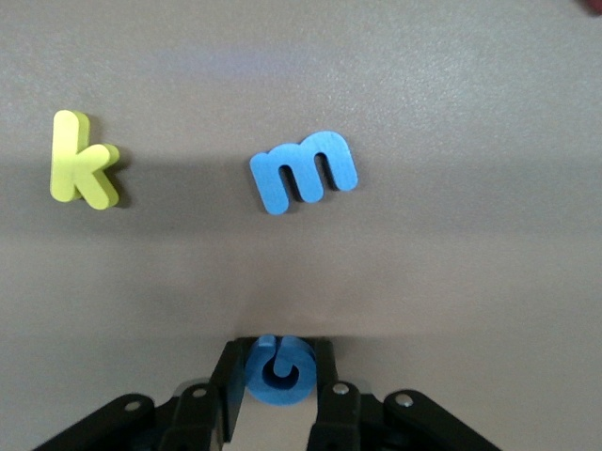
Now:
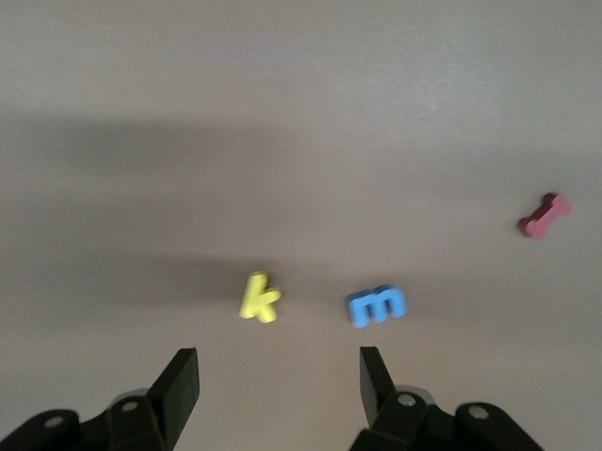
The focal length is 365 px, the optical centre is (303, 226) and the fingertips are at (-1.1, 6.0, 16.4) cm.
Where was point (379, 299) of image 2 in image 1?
[305, 153]
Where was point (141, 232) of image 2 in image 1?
out of view
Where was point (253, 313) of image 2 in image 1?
[72, 189]
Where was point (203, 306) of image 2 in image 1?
out of view
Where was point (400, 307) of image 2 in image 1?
[345, 170]
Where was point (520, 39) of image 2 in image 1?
out of view
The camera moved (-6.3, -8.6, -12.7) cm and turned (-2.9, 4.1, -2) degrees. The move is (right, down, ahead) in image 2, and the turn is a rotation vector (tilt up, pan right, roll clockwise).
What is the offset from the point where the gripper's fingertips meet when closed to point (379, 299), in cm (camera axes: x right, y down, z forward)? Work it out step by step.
In image 1: (305, 153)
Lens distortion: small
Without the rotation = (305, 153) rotated by (2.9, -4.1, 2) degrees = (282, 133)
Parallax in y = 133 − 299 = -166 px
Pixels from centre = 133 − 226 = -93 px
Depth = (focal length × move down − pixels from centre × move ahead) / parallax = (365 × (-8.6) − (-93) × (-12.7)) / (-166) = (-3139 − 1181.1) / (-166) = -4320.1 / (-166) = 26.0 cm
Right of the camera = (x − centre x) × depth / focal length = (379 − 303) × 26.0 / 365 = 5.4 cm
Down from the camera = (y − centre y) × depth / focal length = (299 − 226) × 26.0 / 365 = 5.2 cm
From the fingertips = (right, down, depth) − fingertips = (5.4, 5.2, 26.0) − (-1.1, 6.0, 16.4) = (6.5, -0.8, 9.6) cm
Is that point where the fingertips would close? no
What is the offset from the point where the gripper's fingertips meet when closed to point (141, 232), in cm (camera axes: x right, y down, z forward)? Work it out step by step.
In image 1: out of view, so can't triangulate
Depth by eye ≈ 24.3 cm
Right of the camera = (x − centre x) × depth / focal length = (141 − 303) × 24.3 / 365 = -10.8 cm
Down from the camera = (y − centre y) × depth / focal length = (232 − 226) × 24.3 / 365 = 0.4 cm
From the fingertips = (right, down, depth) − fingertips = (-10.8, 0.4, 24.3) − (-1.1, 6.0, 16.4) = (-9.7, -5.6, 7.9) cm
Is that point where the fingertips would close? no
